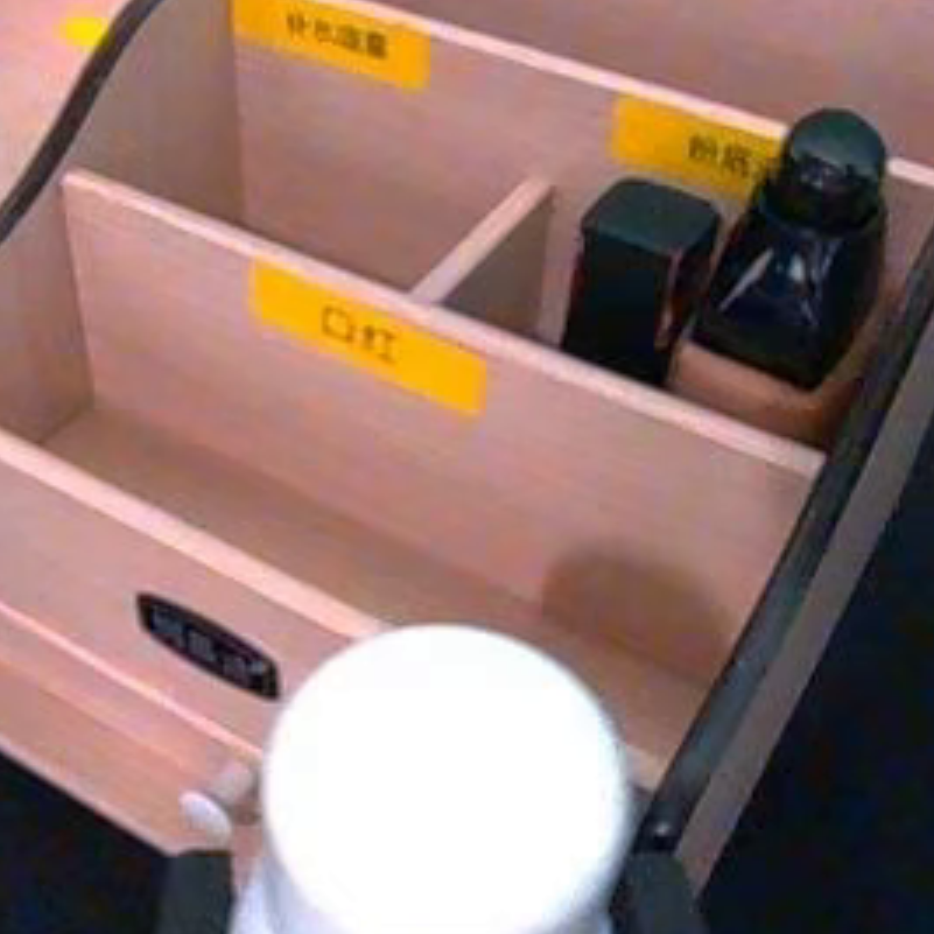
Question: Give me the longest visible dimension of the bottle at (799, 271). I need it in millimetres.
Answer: 42mm or so.

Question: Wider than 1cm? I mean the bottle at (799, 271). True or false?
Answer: True.

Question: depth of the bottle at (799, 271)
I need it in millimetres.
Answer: Its depth is about 223mm.

